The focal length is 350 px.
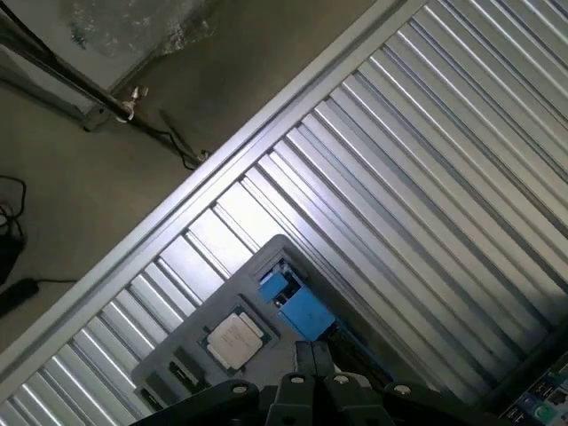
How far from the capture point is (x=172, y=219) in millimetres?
355

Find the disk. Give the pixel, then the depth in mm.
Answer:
(298,307), 187 mm

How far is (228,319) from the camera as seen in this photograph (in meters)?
0.32

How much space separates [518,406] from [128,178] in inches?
47.25

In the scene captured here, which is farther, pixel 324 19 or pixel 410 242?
pixel 324 19

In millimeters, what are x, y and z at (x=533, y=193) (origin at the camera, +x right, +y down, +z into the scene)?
(251, -23, 346)

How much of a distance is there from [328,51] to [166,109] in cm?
97.3

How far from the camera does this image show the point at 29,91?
0.97m

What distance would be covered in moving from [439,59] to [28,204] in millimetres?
1346

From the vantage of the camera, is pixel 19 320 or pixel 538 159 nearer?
pixel 538 159

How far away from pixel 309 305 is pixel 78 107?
117.0 cm

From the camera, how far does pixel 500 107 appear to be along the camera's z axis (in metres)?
0.35

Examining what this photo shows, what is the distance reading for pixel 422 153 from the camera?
13.82 inches

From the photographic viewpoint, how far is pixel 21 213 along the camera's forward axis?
1.20 m

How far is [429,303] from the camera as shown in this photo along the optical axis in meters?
0.34

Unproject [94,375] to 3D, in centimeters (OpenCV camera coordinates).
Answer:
(-18.9, 15.9, 34.5)

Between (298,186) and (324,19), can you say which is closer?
(298,186)

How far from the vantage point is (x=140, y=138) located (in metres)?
1.21
